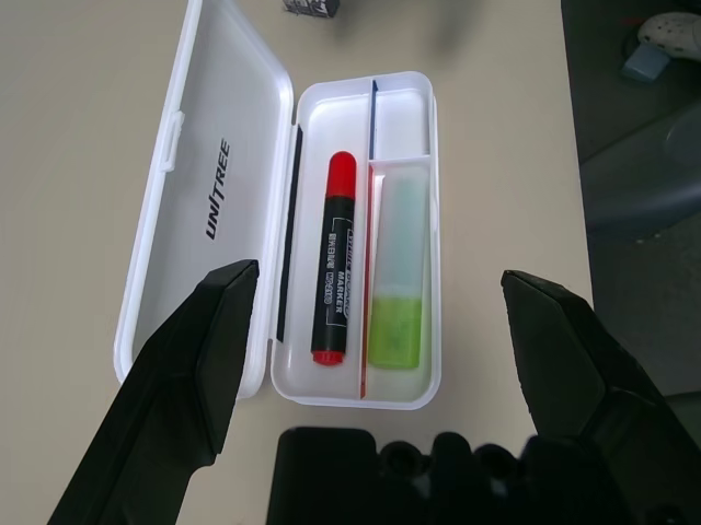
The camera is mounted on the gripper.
> which of the red marker at x=334, y=257 and the pencil case at x=203, y=209 does the camera see from farther away
A. the pencil case
B. the red marker
B
> Work out how far point x=299, y=325 is from the camera's viewpoint.
A. 9.3 inches
B. 18.8 inches
C. 4.6 inches
A
> Estimate the distance from the camera to point x=209, y=382.
A. 3.3 inches
B. 16.0 inches
C. 7.3 inches
A
> Depth ordering question: point x=317, y=55 in front of point x=220, y=294 relative to the camera?
A. No
B. Yes
A
